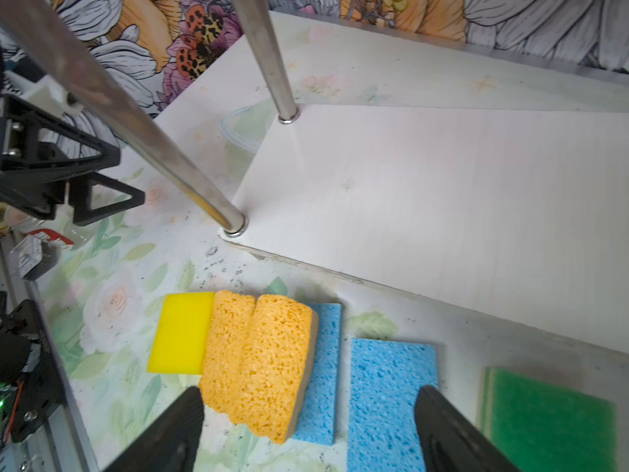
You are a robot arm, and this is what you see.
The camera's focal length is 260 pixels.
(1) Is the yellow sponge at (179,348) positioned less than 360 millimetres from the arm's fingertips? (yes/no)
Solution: Yes.
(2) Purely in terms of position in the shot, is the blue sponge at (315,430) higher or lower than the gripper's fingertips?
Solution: Lower.
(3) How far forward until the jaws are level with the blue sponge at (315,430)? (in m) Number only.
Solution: 0.083
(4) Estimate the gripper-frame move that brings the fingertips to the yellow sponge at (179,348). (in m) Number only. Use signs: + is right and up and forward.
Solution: [-0.142, -0.135, 0.156]
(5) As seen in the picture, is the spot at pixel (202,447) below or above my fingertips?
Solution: Below.
